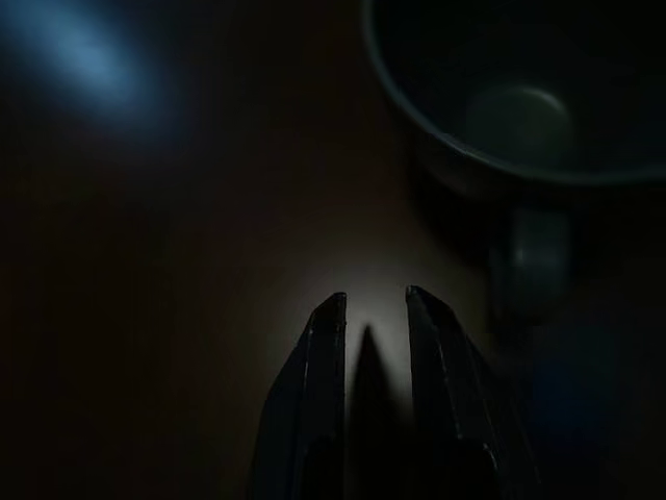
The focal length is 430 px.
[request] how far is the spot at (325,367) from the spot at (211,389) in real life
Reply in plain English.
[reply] The spot at (211,389) and the spot at (325,367) sit about 9 cm from each other.
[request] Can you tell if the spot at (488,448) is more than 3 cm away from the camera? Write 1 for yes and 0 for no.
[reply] 1
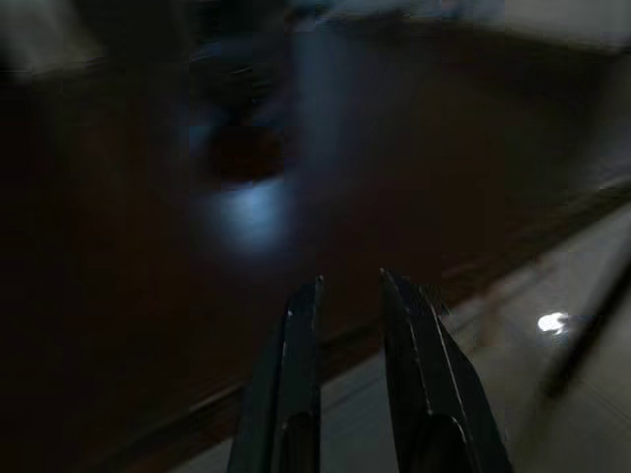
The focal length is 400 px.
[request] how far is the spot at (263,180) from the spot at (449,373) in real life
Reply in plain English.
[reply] The spot at (449,373) and the spot at (263,180) sit about 26 cm from each other.
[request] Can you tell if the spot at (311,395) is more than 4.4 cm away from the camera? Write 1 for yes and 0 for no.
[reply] 1
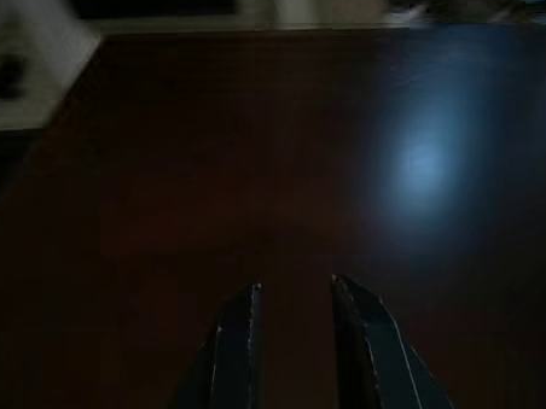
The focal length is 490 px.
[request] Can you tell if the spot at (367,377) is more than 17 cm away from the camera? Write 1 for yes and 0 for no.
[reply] 0
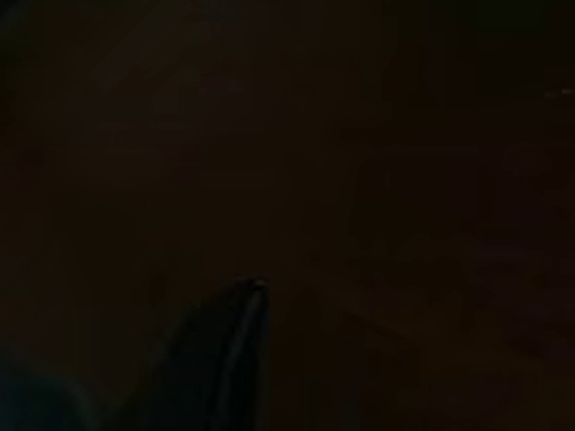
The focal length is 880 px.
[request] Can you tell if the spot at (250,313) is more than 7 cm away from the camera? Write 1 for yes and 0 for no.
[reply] 1
